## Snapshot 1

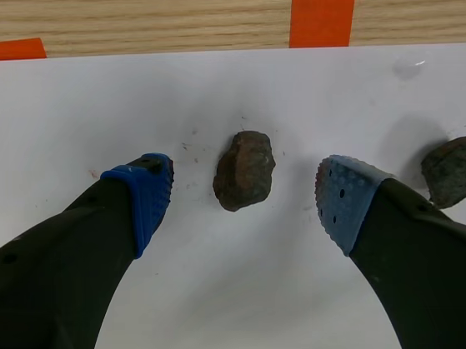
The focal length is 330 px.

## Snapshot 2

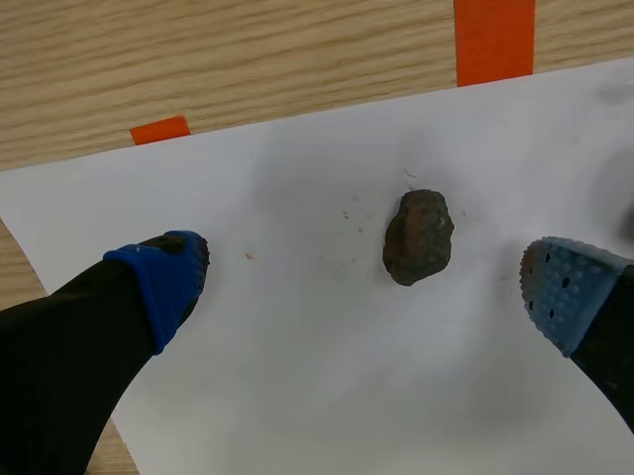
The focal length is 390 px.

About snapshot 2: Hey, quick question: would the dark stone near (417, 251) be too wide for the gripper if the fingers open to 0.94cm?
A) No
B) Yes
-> B
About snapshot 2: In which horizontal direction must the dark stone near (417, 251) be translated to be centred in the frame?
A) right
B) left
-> B
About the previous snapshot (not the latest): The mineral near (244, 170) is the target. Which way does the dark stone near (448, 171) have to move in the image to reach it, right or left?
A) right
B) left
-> B
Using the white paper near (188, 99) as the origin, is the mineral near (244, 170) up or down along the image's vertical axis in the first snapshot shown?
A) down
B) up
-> A
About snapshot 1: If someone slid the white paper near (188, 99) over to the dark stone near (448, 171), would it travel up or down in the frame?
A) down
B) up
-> A
